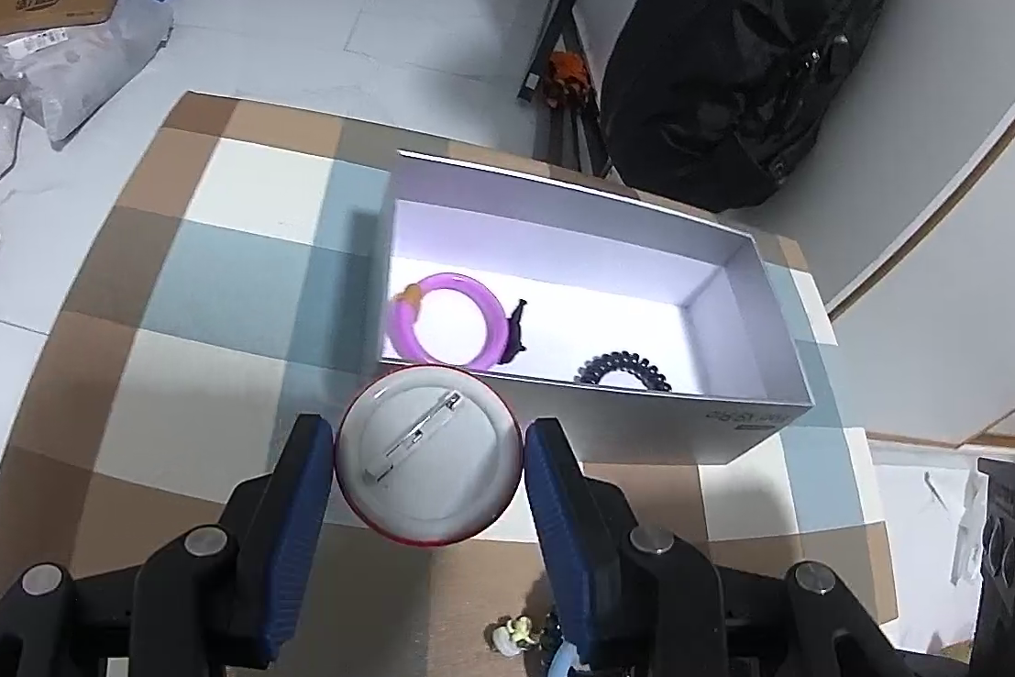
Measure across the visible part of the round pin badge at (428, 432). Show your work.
True size ≈ 4.2 cm
Edge pixels: (428, 365), (428, 547)
Size in pixels = 547 - 365 = 182 px
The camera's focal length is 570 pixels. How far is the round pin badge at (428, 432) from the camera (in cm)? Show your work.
Depth = focal length · true size / size in pixels = 570 · 4.2 / 182 = 13.2 cm
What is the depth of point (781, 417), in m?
0.196
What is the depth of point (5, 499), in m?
0.154
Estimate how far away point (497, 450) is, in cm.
12.3
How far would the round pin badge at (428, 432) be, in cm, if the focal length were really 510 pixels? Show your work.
Depth = focal length · true size / size in pixels = 510 · 4.2 / 182 = 11.8 cm
